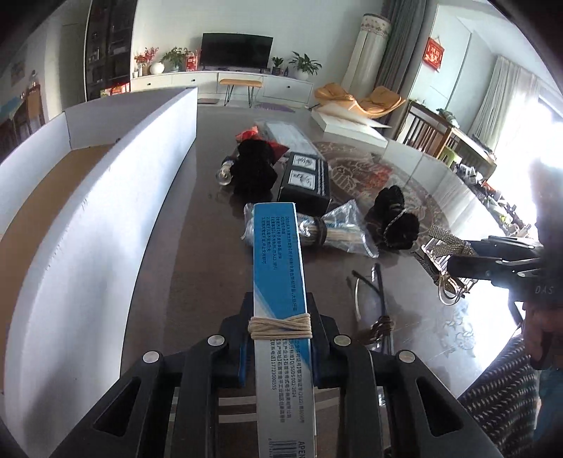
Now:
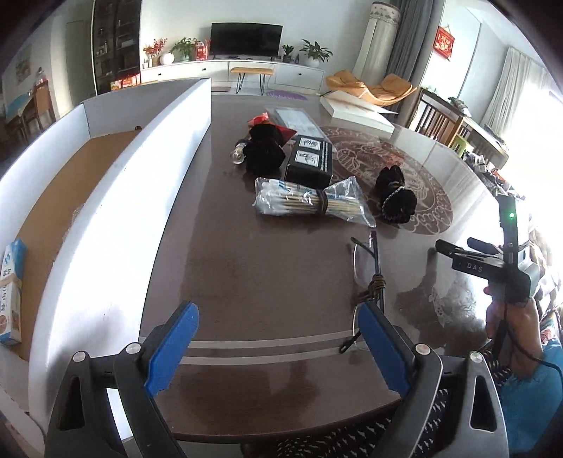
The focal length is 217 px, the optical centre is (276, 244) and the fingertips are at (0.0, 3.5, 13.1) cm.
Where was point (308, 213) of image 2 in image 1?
[304, 245]
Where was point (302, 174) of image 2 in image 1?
[296, 198]
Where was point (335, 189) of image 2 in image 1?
[334, 215]
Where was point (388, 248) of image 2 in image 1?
[389, 277]
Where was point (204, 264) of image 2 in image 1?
[188, 304]
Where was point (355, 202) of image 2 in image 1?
[356, 230]
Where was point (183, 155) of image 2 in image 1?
[165, 173]
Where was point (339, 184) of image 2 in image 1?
[338, 210]
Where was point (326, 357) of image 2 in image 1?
[329, 408]
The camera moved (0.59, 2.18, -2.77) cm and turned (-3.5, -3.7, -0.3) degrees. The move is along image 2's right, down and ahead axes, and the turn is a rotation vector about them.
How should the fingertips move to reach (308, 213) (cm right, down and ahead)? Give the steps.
Same point in image 1: (304, 245)
Lens distortion: small
Corrected for the turn = (304, 245) rotated by (3.5, 3.7, 0.3) degrees = (318, 232)
Shift in y = 232 - 213 = 19 px
Pixels from centre = 232 - 244 = -12 px
Depth = (focal length · move down - pixels from centre · move ahead) / shift = (217 · 2.18 - (-12) · (-2.77)) / 19 = (473.06 - 33.24) / 19 = 439.82 / 19 = 23.1 cm
Right of the camera = (x - centre x) · depth / focal length = (308 - 276) · 23.1 / 217 = 3.4 cm
Down from the camera = (y - centre y) · depth / focal length = (213 - 244) · 23.1 / 217 = -3.3 cm
From the fingertips = (right, down, depth) - fingertips = (3.4, -3.3, 23.1) - (0.0, 3.5, 13.1) = (3.4, -6.8, 10.0) cm
Between the fingers? no
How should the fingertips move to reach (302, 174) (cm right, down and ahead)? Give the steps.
Same point in image 1: (296, 198)
Lens distortion: too large to triangulate
Depth by eye ≈ 25.4 cm
Right of the camera ≈ 3.2 cm
Down from the camera ≈ -8.5 cm
From the fingertips = (right, down, depth) - fingertips = (3.2, -8.5, 25.4) - (0.0, 3.5, 13.1) = (3.2, -12.0, 12.3) cm
Between the fingers? no
